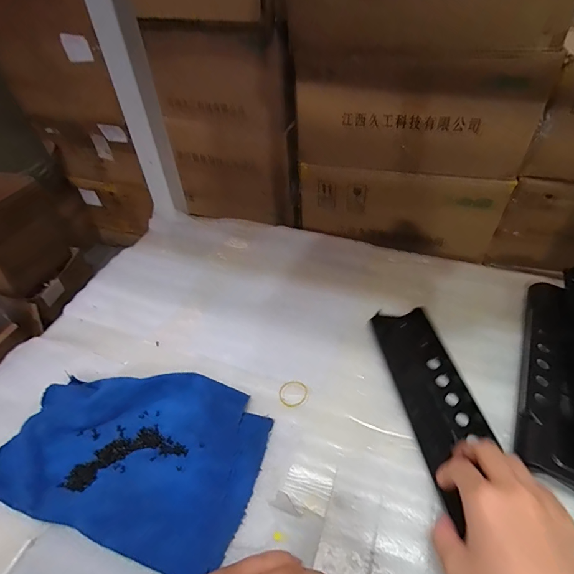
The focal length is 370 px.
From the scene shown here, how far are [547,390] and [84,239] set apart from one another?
66.97 inches

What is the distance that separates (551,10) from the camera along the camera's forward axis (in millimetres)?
667

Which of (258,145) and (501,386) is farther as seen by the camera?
(258,145)

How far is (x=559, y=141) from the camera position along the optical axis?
82.5 cm

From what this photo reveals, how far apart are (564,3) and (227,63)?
78.6 centimetres

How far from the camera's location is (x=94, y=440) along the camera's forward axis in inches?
14.35

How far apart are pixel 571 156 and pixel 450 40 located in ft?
1.269

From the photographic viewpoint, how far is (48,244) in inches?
54.96

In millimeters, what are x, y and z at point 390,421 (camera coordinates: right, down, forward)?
(105, 136, 374)

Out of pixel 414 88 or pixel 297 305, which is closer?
pixel 297 305

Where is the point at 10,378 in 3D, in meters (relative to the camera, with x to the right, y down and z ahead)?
(-0.313, 0.104, 0.417)

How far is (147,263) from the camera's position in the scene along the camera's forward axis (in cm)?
55.1

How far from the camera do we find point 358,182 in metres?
1.017

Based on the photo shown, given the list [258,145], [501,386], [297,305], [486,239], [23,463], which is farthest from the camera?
[258,145]

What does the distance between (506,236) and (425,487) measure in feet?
2.942

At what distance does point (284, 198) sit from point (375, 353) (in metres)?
1.067

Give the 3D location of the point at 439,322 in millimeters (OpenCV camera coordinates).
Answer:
(185, 43, 446)

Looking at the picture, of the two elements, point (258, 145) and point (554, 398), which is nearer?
point (554, 398)

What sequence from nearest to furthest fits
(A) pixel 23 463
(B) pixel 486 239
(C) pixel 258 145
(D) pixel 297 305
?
(A) pixel 23 463, (D) pixel 297 305, (B) pixel 486 239, (C) pixel 258 145

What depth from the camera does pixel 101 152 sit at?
1465 mm

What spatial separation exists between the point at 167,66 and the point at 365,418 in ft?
3.754

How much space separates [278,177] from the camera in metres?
1.349

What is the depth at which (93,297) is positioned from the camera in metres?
0.508
